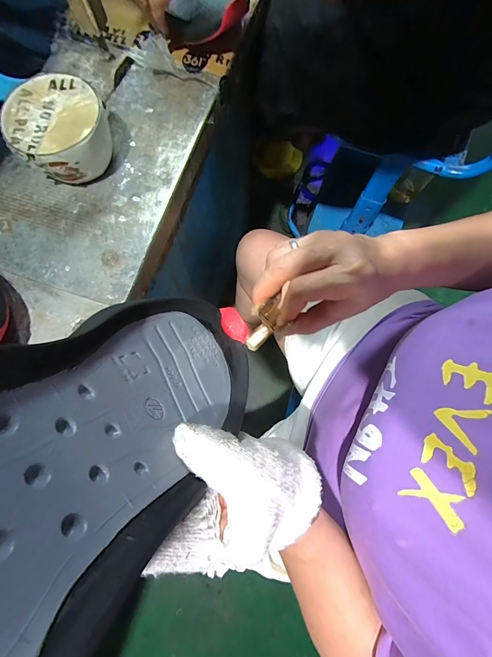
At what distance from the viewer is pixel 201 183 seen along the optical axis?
50.0 cm

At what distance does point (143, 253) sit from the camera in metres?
0.360

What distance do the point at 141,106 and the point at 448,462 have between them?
516 millimetres

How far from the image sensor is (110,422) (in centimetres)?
14.1

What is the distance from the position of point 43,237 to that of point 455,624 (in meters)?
0.488

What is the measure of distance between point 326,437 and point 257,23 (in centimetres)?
58.9

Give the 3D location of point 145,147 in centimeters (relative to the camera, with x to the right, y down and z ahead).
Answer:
(-13.0, -23.1, 39.5)

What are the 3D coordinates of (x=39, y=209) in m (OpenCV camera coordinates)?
(-0.255, -0.145, 0.376)

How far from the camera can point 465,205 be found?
1259 mm

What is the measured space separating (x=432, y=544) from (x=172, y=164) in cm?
44.4

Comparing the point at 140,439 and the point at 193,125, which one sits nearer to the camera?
the point at 140,439

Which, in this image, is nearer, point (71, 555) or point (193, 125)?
point (71, 555)

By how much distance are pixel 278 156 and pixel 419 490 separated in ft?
3.956

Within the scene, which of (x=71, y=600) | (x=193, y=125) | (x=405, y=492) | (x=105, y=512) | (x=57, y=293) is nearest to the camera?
(x=71, y=600)

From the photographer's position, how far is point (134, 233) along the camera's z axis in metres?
0.366

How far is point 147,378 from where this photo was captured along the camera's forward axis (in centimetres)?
18.4

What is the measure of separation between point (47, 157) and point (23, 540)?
1.212 ft

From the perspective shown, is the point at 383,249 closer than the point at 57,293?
Yes

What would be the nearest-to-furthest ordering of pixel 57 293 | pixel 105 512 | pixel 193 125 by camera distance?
pixel 105 512 → pixel 57 293 → pixel 193 125

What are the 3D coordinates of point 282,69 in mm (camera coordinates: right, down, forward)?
(57, -402, 485)

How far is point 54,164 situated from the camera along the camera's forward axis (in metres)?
0.331

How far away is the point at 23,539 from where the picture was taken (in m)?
0.088

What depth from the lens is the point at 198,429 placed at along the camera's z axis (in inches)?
6.57
